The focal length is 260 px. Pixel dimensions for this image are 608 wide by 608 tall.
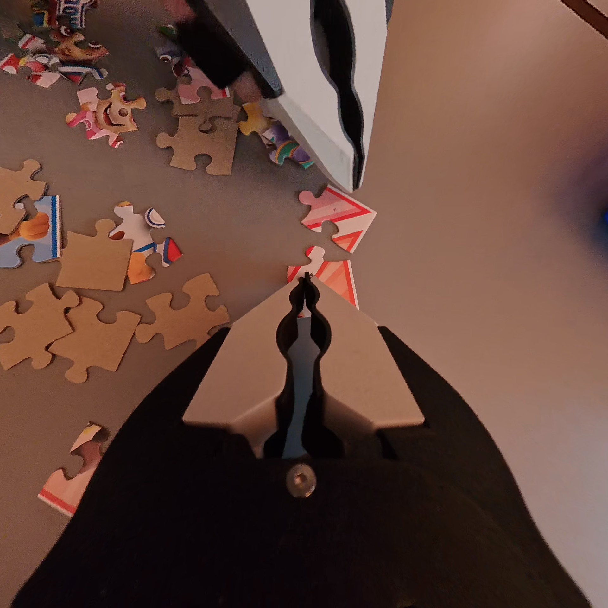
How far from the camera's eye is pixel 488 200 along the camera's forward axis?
0.173 metres

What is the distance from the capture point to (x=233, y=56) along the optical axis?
10.3cm

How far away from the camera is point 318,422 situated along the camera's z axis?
140 millimetres

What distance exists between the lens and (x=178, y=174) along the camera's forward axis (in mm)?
166

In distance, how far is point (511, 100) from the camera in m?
0.190

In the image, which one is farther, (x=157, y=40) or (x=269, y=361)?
(x=157, y=40)

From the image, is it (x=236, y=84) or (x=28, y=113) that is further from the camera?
(x=28, y=113)

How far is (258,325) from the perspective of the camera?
0.096m

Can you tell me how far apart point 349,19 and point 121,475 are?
0.163 m

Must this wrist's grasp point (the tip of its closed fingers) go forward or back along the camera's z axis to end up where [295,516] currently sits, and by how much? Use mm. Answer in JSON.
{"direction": "back", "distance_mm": 108}

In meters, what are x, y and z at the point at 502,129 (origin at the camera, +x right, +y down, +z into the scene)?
(0.143, -0.127, 0.185)

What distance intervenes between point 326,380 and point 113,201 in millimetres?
175

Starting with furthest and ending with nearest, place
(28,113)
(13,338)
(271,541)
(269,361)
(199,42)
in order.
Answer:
1. (28,113)
2. (13,338)
3. (199,42)
4. (269,361)
5. (271,541)

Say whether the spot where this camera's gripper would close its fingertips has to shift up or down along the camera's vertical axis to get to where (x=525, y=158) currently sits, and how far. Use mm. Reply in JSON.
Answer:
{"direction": "up", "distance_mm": 88}

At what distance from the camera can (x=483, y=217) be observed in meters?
0.170

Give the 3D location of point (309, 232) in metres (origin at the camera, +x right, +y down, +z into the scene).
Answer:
(0.004, -0.045, 0.163)

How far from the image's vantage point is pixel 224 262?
15.6 centimetres

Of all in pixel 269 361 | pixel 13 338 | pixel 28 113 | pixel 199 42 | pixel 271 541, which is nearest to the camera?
pixel 271 541

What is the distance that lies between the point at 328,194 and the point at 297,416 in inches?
5.47

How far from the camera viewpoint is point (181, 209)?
16.1cm

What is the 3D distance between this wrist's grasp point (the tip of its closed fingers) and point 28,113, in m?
0.214

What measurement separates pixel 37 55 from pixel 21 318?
0.610ft

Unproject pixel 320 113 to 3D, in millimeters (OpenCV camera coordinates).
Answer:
(7, -82, 110)

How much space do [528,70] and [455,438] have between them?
28.6cm

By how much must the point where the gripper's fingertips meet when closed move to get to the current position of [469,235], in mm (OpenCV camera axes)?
(108, -30, 15)

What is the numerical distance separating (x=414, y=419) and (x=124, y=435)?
2.78 inches

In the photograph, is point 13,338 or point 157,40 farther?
point 157,40
